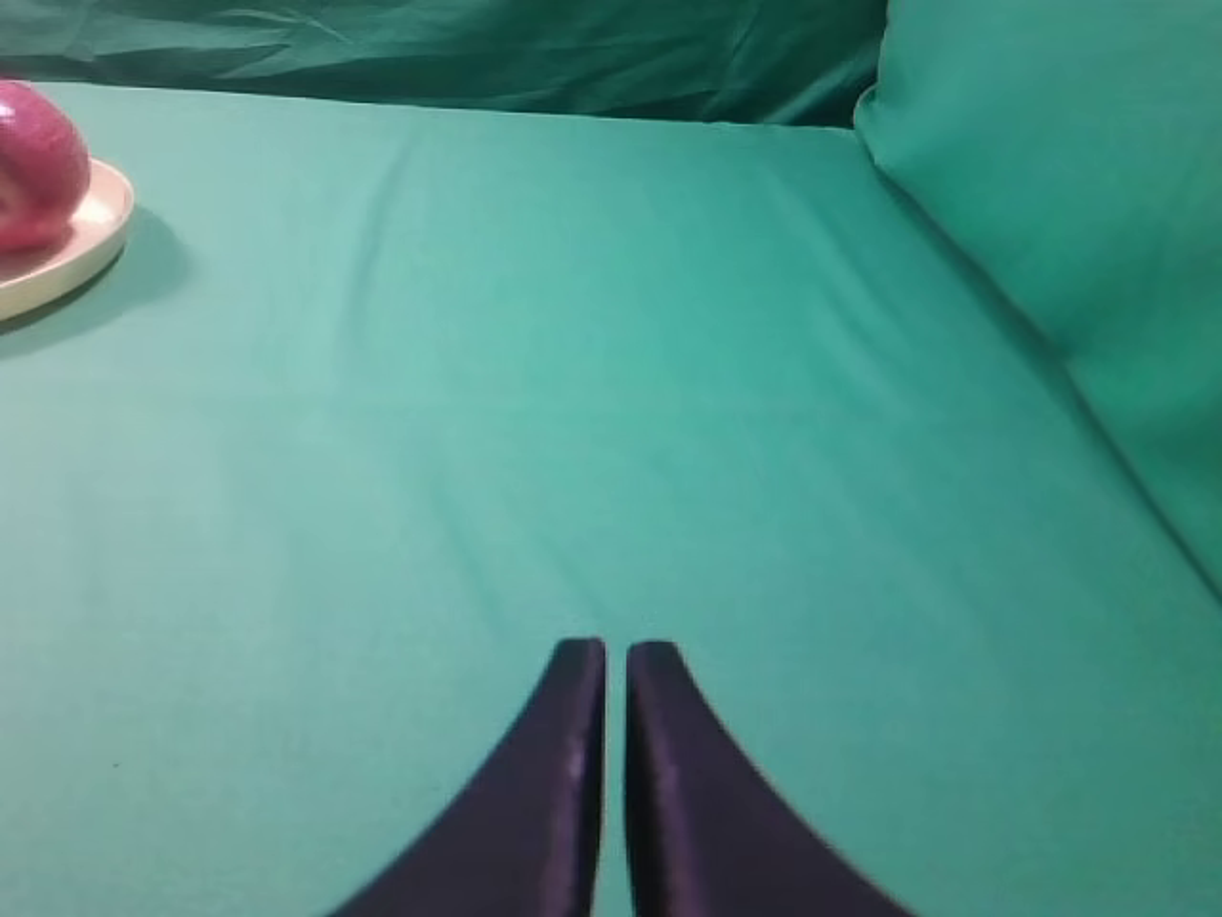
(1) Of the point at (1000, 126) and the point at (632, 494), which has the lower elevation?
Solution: The point at (632, 494)
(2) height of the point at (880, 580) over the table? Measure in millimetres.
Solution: 0 mm
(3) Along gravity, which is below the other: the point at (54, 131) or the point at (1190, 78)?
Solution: The point at (54, 131)
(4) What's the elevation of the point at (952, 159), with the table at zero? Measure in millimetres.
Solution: 45 mm
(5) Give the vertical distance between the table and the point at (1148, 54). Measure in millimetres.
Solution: 135 mm
